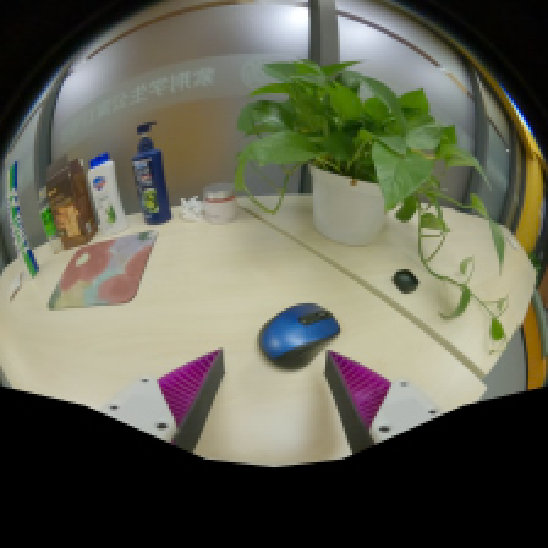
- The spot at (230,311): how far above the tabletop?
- 0.0 centimeters
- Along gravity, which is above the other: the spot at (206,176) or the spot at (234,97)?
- the spot at (234,97)
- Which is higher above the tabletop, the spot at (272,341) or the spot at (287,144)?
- the spot at (287,144)
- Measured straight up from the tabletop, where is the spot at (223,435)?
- 0.0 centimeters
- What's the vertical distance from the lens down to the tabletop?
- 21.1 centimeters
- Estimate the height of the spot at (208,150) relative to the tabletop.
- 12.4 centimeters
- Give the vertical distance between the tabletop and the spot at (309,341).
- 3.2 centimeters
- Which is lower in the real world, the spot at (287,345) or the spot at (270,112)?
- the spot at (287,345)
